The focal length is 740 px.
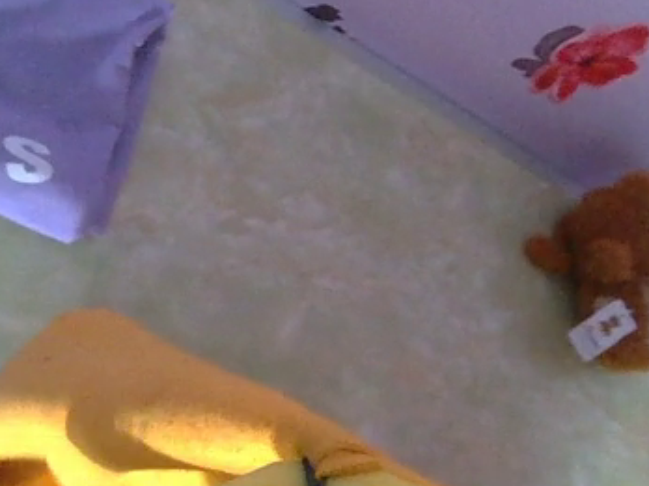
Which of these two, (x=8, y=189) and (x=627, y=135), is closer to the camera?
(x=8, y=189)

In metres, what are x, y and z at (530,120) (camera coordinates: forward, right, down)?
(0.722, 0.202, -0.121)

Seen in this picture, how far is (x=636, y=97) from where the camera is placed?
0.667 metres

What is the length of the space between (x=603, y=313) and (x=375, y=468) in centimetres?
59.8

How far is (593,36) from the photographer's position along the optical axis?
61.2cm

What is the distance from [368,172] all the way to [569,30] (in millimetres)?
206

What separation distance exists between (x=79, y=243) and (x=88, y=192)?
42mm

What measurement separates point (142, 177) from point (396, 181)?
22.7 cm

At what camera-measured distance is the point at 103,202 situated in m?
0.467

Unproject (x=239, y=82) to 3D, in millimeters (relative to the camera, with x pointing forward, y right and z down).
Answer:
(567, -66, -125)

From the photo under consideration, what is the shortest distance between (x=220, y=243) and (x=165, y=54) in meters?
0.148

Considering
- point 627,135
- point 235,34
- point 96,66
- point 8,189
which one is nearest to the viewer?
point 8,189

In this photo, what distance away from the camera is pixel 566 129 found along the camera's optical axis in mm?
724

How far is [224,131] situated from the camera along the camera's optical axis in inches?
21.56

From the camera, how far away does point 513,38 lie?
63.3 cm

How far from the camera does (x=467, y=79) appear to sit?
687mm

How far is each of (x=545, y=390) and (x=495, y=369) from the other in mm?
61

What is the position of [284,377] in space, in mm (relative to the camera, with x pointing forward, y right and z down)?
(519, -29, 95)

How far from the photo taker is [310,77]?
1.999 ft

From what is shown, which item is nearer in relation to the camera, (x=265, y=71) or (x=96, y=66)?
(x=96, y=66)

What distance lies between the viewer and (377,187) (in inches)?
24.26

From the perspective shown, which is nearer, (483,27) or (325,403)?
(325,403)

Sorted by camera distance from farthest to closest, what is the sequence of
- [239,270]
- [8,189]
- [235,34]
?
[235,34] > [239,270] > [8,189]
